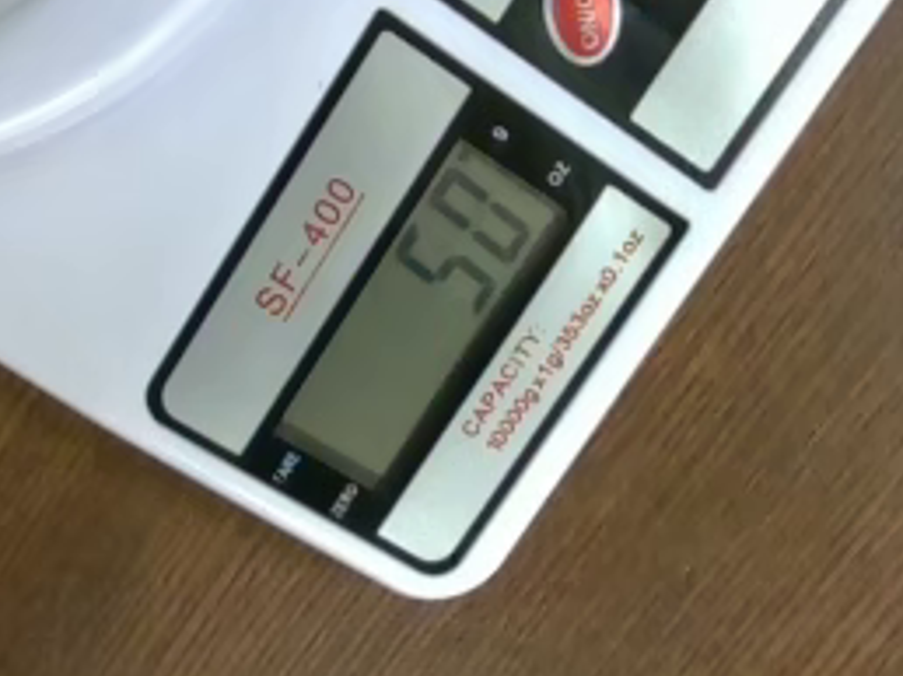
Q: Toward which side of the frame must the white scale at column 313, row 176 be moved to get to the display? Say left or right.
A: right
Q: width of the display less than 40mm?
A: yep
